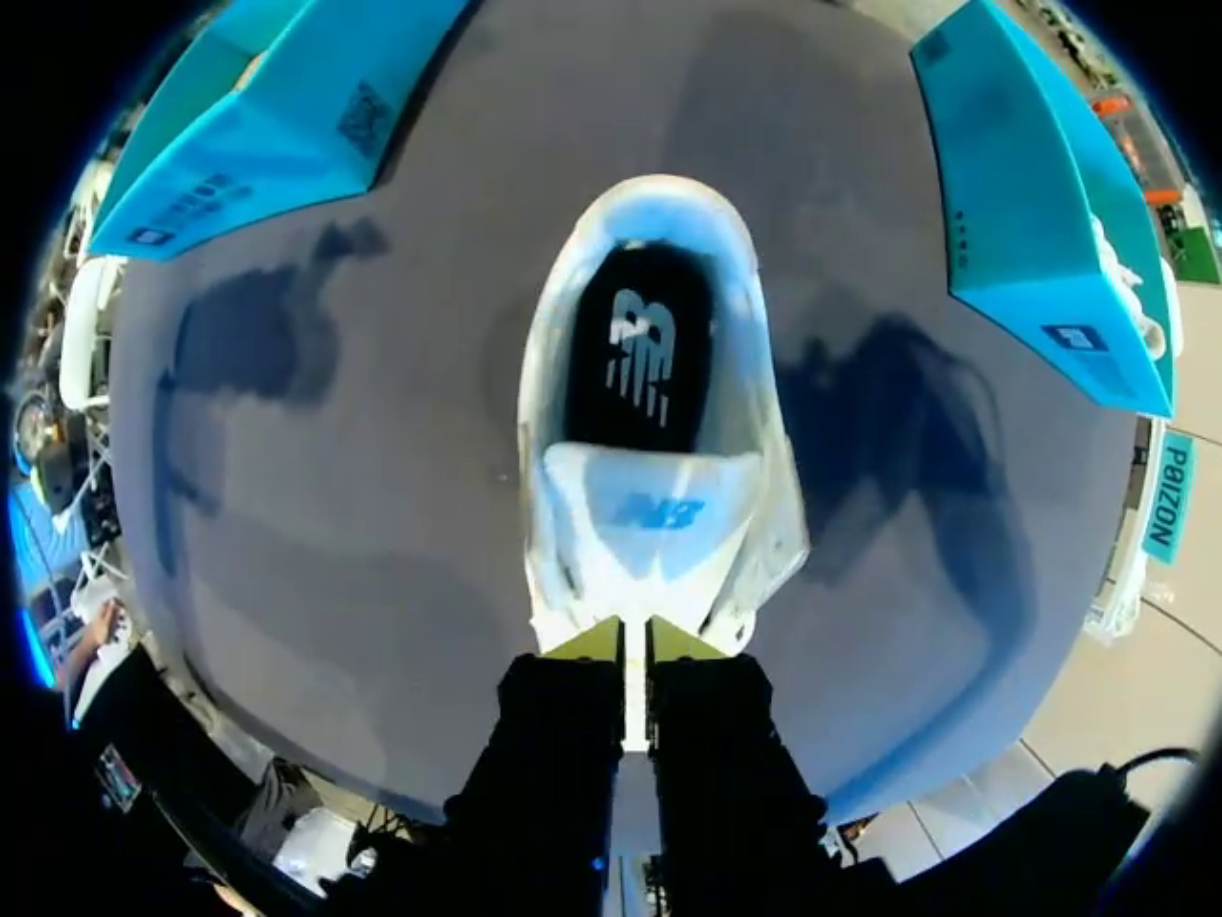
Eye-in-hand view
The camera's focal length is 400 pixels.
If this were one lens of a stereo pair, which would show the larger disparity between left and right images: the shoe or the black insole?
The shoe.

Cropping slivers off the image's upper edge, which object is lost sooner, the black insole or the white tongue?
The black insole.

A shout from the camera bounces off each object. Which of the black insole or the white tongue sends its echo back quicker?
The white tongue.

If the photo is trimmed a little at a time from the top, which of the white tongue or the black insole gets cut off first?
The black insole.

